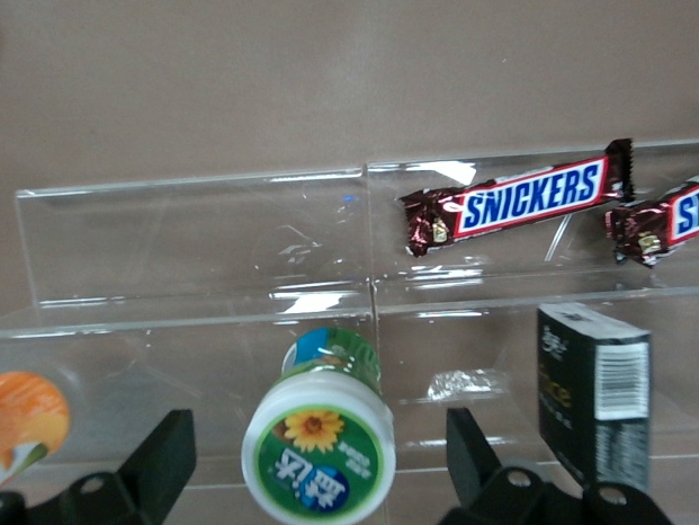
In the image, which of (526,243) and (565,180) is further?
(526,243)

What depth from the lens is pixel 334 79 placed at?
0.300 m

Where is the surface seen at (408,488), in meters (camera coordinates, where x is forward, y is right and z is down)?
(0.333, 0.045, 0.175)

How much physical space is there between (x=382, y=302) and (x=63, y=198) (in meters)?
0.243

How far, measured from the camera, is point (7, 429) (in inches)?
7.84

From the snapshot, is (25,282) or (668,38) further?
(25,282)

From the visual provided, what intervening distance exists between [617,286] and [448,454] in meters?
0.238

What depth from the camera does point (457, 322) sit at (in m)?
0.317

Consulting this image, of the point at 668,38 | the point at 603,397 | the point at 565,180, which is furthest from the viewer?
the point at 668,38

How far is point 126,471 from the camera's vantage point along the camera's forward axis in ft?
0.348

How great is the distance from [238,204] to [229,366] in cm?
12.1

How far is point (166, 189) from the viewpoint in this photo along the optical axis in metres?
0.311

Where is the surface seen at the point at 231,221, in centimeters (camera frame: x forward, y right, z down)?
(31.2, -8.5, -3.0)

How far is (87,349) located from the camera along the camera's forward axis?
32.5 centimetres

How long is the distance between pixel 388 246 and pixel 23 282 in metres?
0.273

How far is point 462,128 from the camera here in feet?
0.990

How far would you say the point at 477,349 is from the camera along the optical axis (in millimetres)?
319
